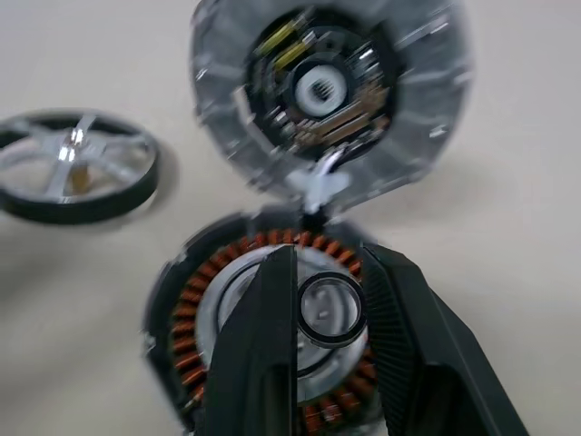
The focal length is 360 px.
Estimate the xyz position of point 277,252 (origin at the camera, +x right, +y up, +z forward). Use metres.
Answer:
(-0.003, -0.009, 0.095)

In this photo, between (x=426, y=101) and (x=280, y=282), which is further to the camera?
(x=426, y=101)

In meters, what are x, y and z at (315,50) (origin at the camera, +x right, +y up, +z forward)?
(0.009, 0.056, 0.119)

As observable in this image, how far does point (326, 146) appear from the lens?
139 millimetres

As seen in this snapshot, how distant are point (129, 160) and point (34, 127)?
0.05 metres

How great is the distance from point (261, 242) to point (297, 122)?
0.05m

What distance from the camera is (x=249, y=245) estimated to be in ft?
0.49

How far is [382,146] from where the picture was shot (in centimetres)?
13.2

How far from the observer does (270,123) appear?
13.8 cm

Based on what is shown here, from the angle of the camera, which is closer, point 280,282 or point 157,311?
point 280,282

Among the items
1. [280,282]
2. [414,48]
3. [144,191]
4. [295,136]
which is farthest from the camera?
[144,191]

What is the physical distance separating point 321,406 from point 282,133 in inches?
3.78

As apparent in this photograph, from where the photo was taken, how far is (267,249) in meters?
0.15

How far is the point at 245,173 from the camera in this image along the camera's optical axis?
0.15m

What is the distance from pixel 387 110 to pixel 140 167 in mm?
133

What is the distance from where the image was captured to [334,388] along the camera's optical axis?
0.371 feet

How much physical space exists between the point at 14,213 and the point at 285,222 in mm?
122

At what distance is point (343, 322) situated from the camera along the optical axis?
0.12 metres

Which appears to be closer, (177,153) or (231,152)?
(231,152)

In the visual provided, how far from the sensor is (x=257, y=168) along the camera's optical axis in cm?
14.8

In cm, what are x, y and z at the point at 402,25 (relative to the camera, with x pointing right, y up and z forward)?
(3.4, 5.7, 10.6)

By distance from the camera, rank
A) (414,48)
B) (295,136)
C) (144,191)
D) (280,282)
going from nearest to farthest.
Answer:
1. (280,282)
2. (414,48)
3. (295,136)
4. (144,191)

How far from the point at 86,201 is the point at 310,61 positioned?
11.8 centimetres
